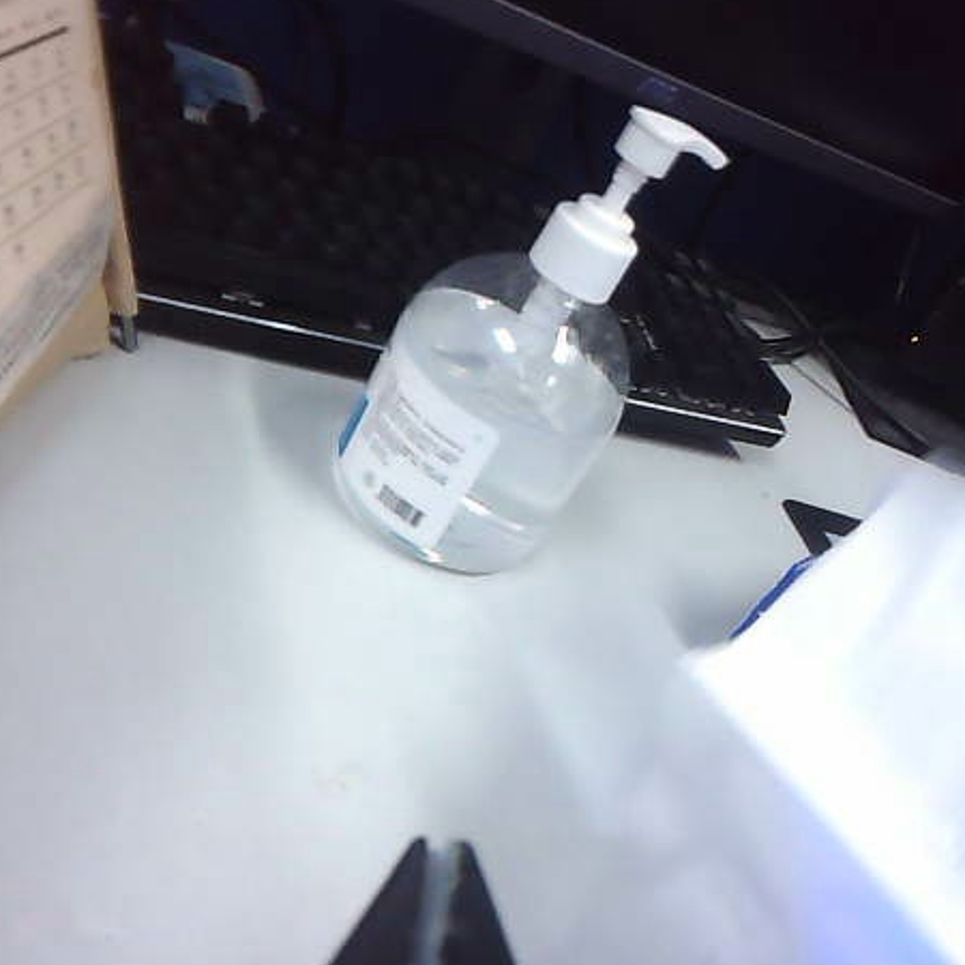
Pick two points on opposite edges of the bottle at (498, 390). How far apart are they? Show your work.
Real span: about 16.5 cm
Edge pixels: (416, 559), (637, 109)
Span in the image = sqrt((637 - 416)^2 + (559 - 109)^2) = 501 px
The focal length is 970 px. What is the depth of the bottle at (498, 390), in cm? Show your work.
Depth = focal length * real span / span in the image = 970 * 16.5 / 501 = 31.9 cm
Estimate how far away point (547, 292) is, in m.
0.313
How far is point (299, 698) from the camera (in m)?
0.277
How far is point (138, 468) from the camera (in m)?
0.315
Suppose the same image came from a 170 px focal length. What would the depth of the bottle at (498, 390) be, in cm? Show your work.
Depth = focal length * real span / span in the image = 170 * 16.5 / 501 = 5.6 cm
